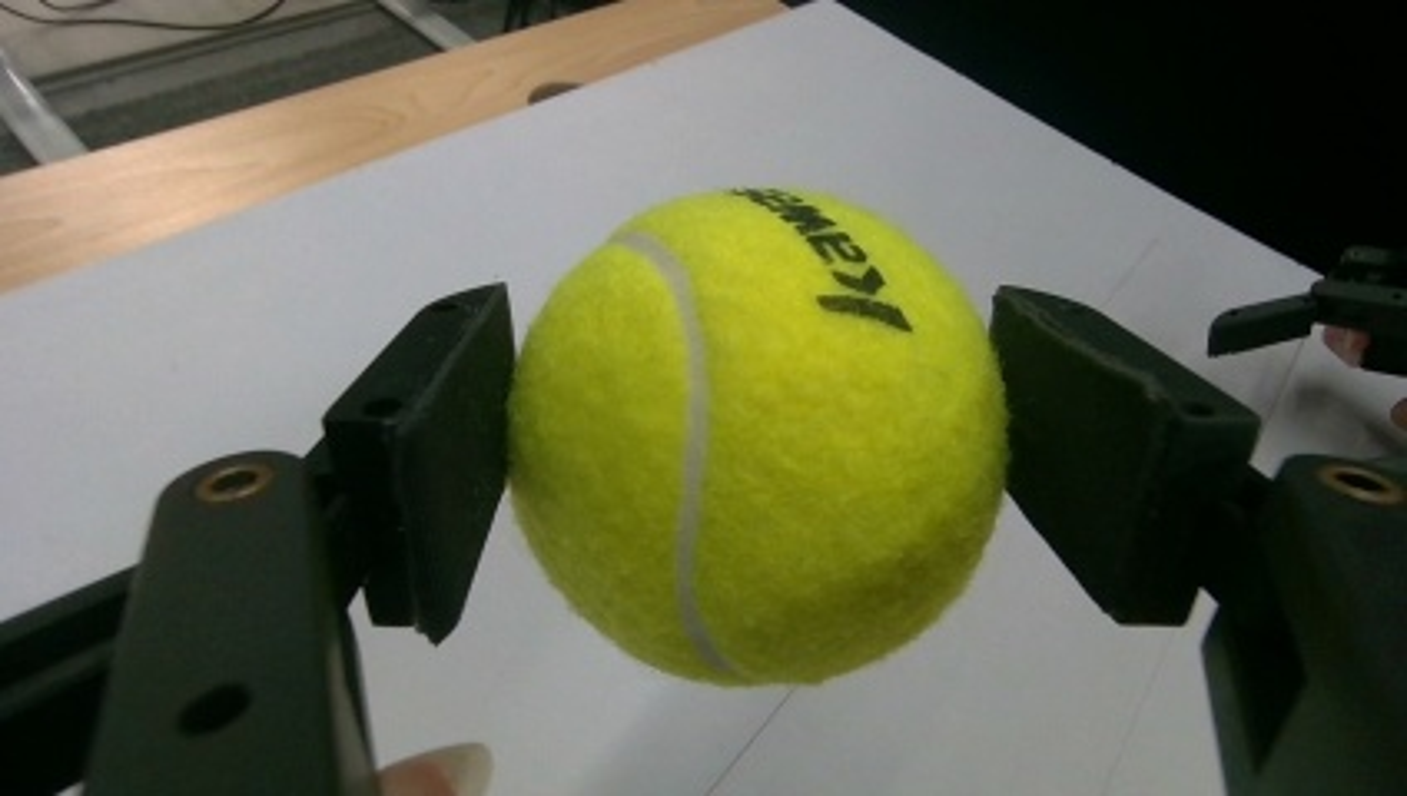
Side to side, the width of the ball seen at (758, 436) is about 5.5 cm.
